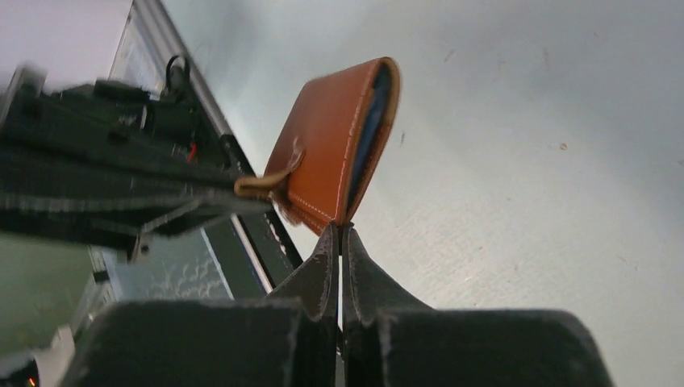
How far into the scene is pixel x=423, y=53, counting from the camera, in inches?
11 in or so.

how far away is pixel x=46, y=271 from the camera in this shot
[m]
The depth is 1.39 m.

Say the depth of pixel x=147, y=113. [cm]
Approximately 42 cm.

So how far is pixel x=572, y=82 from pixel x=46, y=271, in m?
Estimated: 1.83 m.

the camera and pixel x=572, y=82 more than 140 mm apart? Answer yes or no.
yes

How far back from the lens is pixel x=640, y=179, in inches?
Roughly 8 in.

